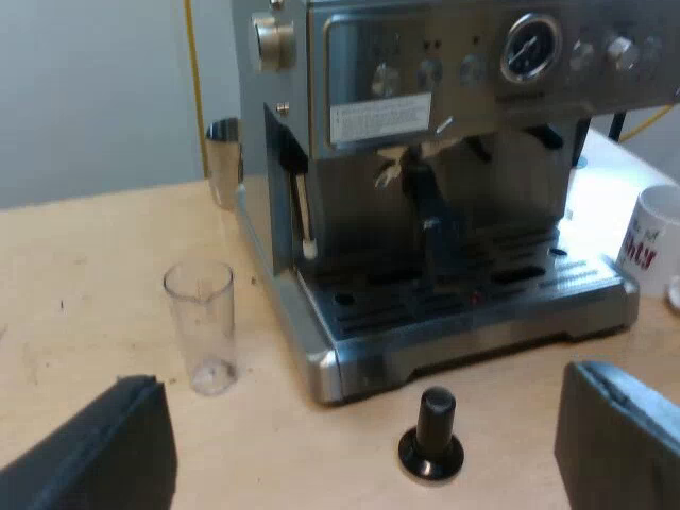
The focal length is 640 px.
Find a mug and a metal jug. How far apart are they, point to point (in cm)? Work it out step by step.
Mug: at (650, 244), depth: about 63.3 cm
Metal jug: at (223, 159), depth: about 74.2 cm
Offset in the image plane: about 45.0 cm
Depth offset = 74.2 - 63.3 = 10.9 cm
Total distance = sqrt(offset in the image plane^2 + depth offset^2) = sqrt(45.0^2 + 10.9^2) = 46.3 cm
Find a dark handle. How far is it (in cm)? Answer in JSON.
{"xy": [436, 228], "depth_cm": 40.4}
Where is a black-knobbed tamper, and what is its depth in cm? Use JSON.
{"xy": [432, 434], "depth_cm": 46.2}
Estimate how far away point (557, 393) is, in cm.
55.4
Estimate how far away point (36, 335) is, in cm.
59.5
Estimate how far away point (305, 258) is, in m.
0.590
